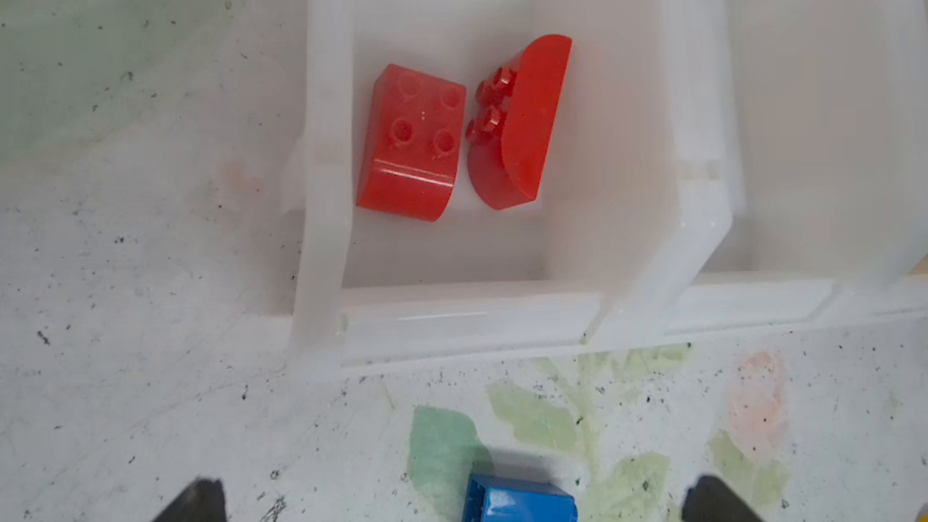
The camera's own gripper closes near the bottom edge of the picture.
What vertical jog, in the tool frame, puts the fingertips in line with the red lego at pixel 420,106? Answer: up by 0.9 inches
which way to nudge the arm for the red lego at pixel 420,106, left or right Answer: left
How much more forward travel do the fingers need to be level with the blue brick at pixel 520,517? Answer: 2.8 inches
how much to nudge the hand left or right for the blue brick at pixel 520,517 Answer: right by 0.8 inches
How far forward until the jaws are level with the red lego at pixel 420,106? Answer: 5.3 inches
